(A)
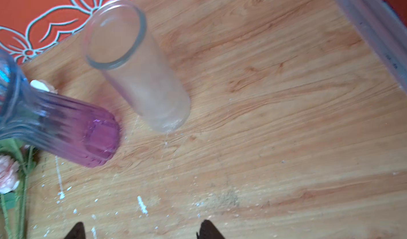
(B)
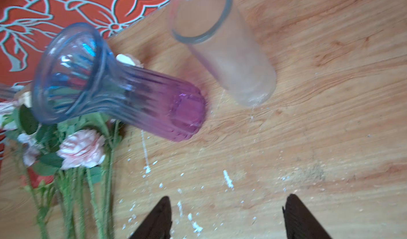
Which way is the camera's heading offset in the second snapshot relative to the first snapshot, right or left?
left
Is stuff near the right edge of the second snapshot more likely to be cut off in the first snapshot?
no
